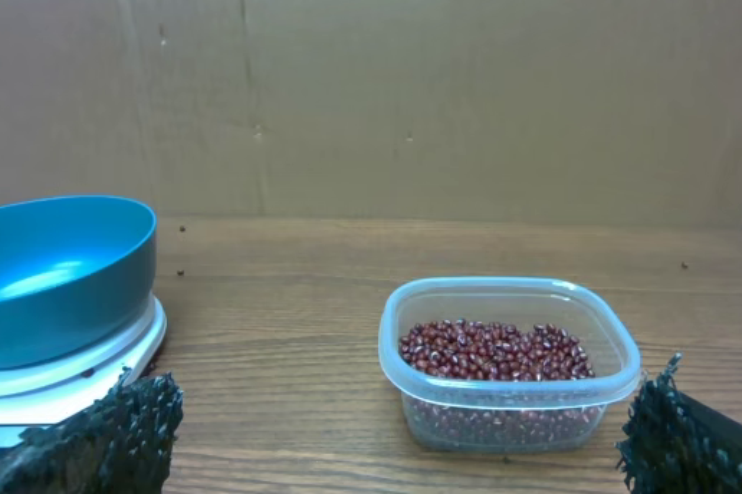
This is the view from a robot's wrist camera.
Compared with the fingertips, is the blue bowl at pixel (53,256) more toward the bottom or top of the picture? The blue bowl at pixel (53,256) is nearer the top of the picture than the fingertips.
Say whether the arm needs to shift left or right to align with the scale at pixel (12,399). It's left for the scale at pixel (12,399).
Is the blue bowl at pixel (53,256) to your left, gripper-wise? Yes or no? Yes
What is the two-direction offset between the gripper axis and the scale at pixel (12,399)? To line the gripper up with the scale at pixel (12,399) in its own frame, it should move 255 mm left and 149 mm down.
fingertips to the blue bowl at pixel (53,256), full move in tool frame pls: You'd move 306 mm left, 111 mm down and 278 mm forward.
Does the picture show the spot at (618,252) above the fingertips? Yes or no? Yes.
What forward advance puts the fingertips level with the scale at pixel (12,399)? About 152 mm.
